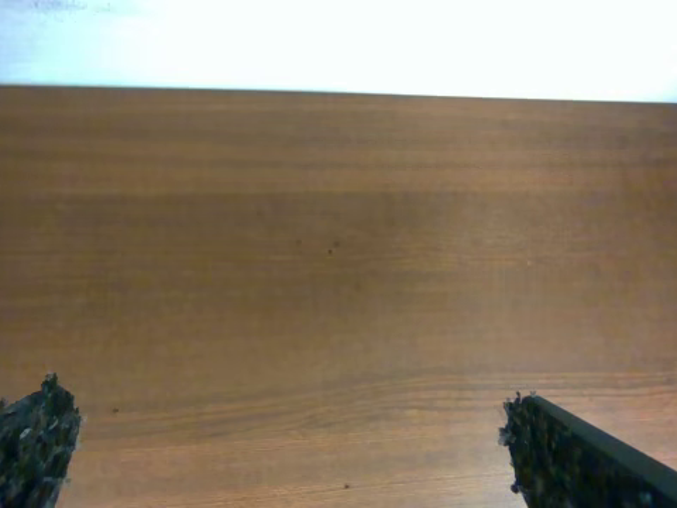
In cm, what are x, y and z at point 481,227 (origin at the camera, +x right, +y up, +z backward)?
(18.3, 3.4, -60.5)

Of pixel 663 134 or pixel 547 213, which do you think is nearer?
pixel 547 213

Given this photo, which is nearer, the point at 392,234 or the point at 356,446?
the point at 356,446

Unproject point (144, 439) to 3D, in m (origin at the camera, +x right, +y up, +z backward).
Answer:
(-0.194, -0.186, -0.442)

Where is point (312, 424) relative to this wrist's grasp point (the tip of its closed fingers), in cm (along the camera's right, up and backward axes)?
(-2.0, -14.6, -38.8)

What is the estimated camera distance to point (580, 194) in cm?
65.6

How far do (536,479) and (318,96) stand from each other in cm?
58.8

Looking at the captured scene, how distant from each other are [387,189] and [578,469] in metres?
0.526

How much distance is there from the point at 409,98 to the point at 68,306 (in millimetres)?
508

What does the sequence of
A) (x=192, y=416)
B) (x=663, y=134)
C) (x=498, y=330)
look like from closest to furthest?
(x=192, y=416)
(x=498, y=330)
(x=663, y=134)

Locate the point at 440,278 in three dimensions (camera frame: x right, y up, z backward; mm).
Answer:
(123, -30, -569)

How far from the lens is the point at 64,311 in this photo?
46.3cm

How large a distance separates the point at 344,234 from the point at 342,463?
256 mm

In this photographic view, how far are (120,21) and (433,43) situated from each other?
36.0 centimetres

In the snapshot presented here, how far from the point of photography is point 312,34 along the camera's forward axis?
0.525 metres

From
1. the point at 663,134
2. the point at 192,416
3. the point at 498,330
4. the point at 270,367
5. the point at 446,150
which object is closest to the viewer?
the point at 192,416

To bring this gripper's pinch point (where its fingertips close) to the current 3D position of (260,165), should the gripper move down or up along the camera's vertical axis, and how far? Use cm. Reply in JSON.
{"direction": "up", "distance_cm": 14.4}

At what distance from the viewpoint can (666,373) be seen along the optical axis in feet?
1.944

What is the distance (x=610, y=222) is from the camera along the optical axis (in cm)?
65.1

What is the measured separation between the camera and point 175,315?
48.7 centimetres

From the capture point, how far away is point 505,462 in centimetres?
51.4

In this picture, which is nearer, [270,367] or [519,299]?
[270,367]

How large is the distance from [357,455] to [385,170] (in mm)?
344

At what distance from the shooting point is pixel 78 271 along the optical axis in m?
0.479

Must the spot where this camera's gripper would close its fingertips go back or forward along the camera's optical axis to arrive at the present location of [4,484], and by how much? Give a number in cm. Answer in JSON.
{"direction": "back", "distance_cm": 2.4}

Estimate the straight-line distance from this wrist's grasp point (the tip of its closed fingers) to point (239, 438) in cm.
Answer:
41.0

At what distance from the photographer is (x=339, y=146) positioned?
0.600 metres
